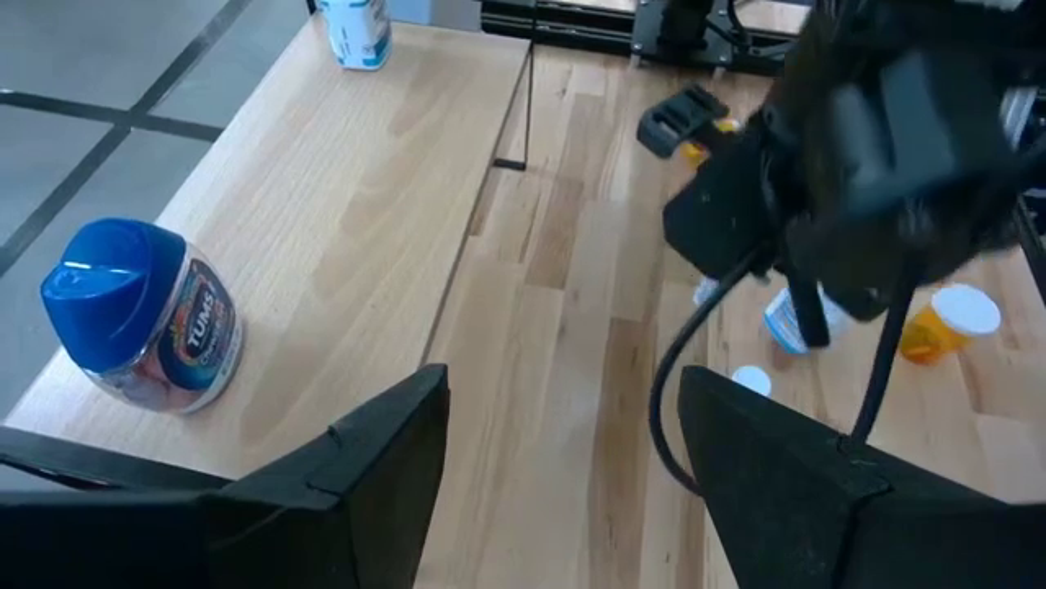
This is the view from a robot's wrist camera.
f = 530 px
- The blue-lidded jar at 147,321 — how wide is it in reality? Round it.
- 9cm
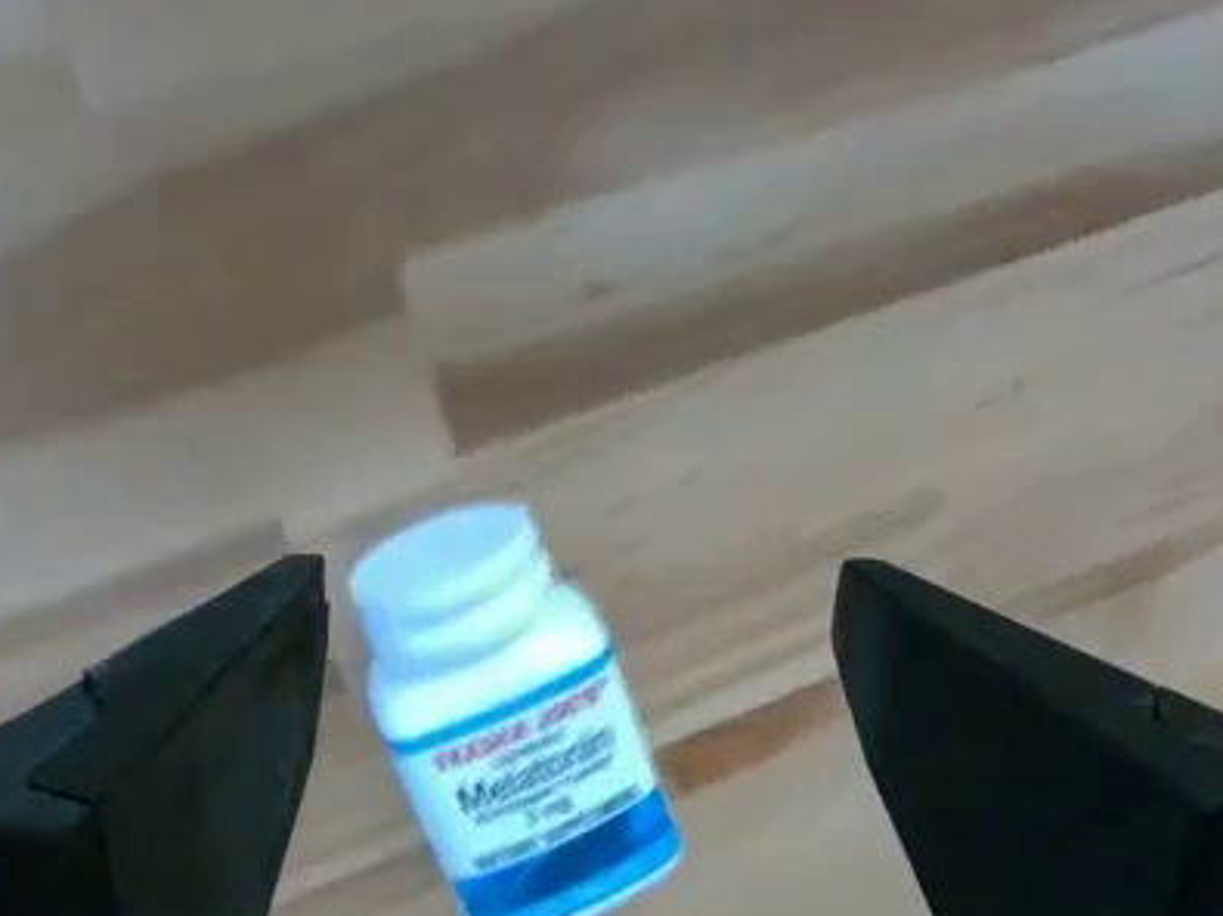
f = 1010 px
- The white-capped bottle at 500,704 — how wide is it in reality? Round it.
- 5cm
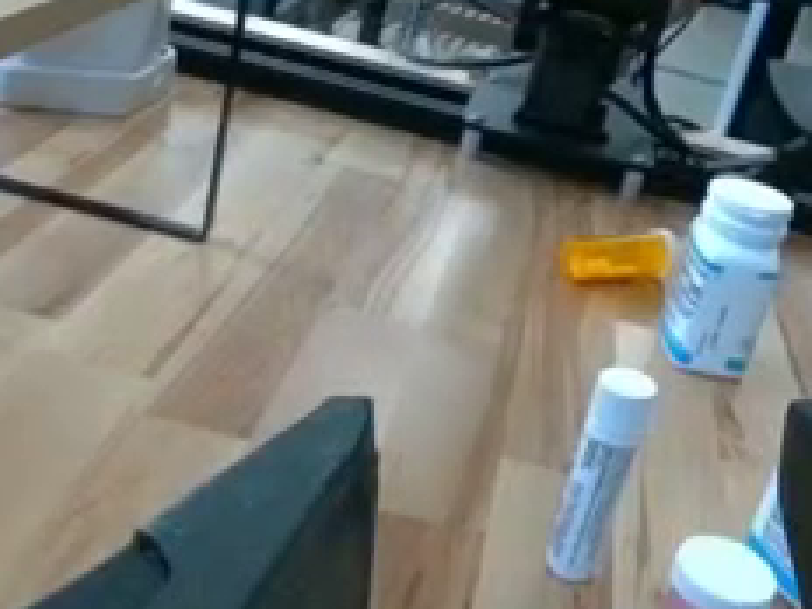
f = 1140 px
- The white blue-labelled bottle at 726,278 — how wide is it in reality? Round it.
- 4cm
